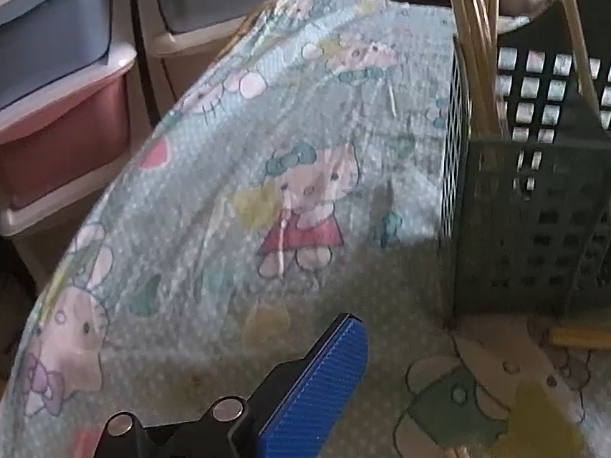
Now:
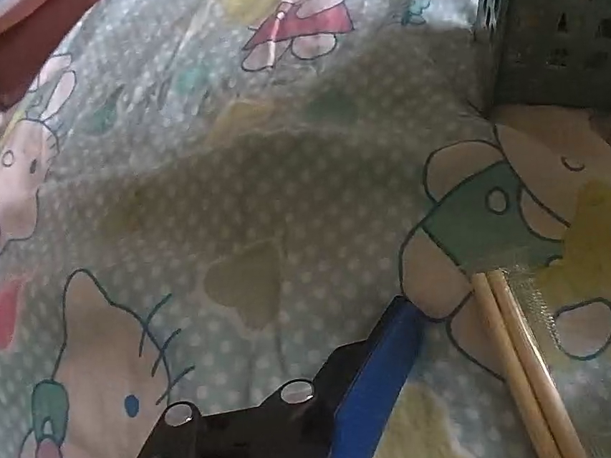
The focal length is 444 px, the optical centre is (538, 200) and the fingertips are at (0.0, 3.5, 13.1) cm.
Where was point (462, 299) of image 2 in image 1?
out of view
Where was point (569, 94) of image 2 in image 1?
[513, 302]
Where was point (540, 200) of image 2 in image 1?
[489, 392]
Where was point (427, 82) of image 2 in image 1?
[403, 302]
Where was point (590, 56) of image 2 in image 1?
[525, 274]
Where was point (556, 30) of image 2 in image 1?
[497, 256]
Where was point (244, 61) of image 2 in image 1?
[260, 268]
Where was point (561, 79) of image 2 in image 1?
[504, 294]
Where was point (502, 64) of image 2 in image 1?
[456, 288]
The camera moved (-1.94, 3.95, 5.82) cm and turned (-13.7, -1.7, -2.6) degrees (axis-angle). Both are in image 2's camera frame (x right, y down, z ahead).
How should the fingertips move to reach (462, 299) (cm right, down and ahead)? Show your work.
Match in image 1: out of view, so can't triangulate
Depth ≈ 11.8 cm
Right of the camera = (x − centre x) × depth / focal length = (462 − 538) × 11.8 / 444 = -2.0 cm
Down from the camera = (y − centre y) × depth / focal length = (299 − 200) × 11.8 / 444 = 2.6 cm
Offset = (right, down, depth) − fingertips = (-2.0, 2.6, 11.8) − (0.0, 3.5, 13.1) = (-2.0, -0.9, -1.3) cm
Would closing now pinch that exact spot? maybe
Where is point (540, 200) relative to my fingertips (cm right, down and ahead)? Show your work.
Match in image 1: (489, 392)
Lens distortion: too large to triangulate
Depth ≈ 14.3 cm
Right of the camera = (x − centre x) × depth / focal length = (540 − 538) × 14.3 / 444 = 0.1 cm
Down from the camera = (y − centre y) × depth / focal length = (200 − 200) × 14.3 / 444 = 0.0 cm
Offset = (right, down, depth) − fingertips = (0.1, 0.0, 14.3) − (0.0, 3.5, 13.1) = (0.1, -3.5, 1.2) cm
Would closing now pinch that exact spot? no
